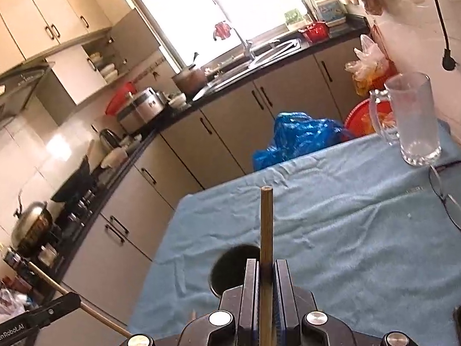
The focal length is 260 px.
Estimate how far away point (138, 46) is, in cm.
165.1
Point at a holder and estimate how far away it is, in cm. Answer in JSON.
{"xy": [230, 269], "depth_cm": 33.9}
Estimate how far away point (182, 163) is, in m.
1.755
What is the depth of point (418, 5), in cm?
44.6
